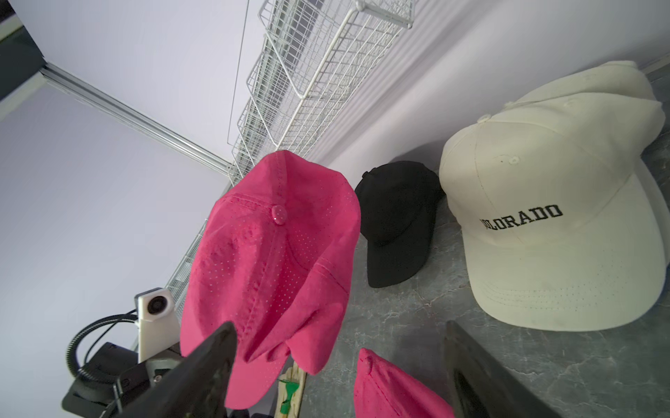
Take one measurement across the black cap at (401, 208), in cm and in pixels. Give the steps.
Physical size ≈ 19.1 cm
Endpoints: (395, 162), (411, 275)
Size in pixels = √((411 - 395)² + (275 - 162)²) = 114 px
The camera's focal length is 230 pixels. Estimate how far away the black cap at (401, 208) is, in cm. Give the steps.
Distance = focal length · physical size / size in pixels = 230 · 19.1 / 114 = 38.5 cm
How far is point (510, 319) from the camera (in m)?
0.255
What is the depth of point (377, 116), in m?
0.466
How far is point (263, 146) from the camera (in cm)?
63.6
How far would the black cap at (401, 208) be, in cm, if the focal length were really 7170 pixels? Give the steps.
Distance = focal length · physical size / size in pixels = 7170 · 19.1 / 114 = 1201.3 cm
